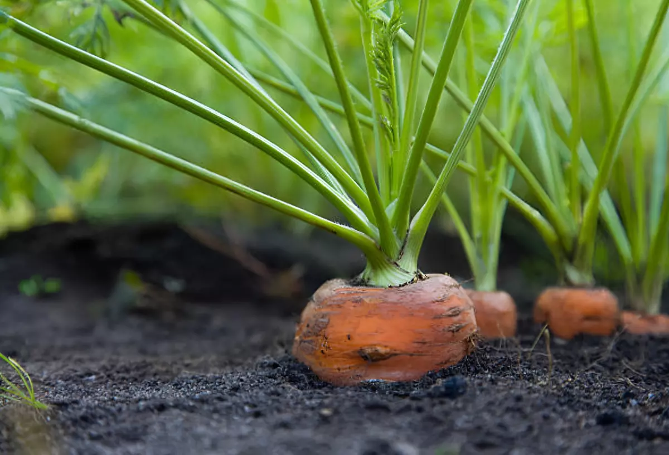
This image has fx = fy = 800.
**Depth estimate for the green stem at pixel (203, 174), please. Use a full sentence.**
The estimated depth of the green stem at pixel (203, 174) from the camera is 19.0 cm.

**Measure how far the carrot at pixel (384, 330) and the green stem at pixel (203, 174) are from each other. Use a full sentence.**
The real-world distance between the carrot at pixel (384, 330) and the green stem at pixel (203, 174) is approximately 5.9 cm.

